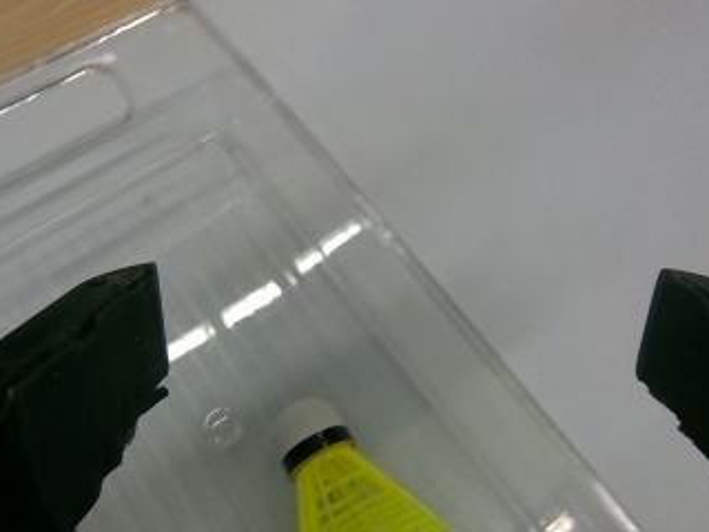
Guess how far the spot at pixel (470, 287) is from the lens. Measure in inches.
8.6
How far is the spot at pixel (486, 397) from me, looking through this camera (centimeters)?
20.1
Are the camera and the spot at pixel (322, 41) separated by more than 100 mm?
Yes
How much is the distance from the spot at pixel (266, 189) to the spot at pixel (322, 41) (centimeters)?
9.8
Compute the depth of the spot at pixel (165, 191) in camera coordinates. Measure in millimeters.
231
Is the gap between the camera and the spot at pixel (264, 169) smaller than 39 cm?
Yes
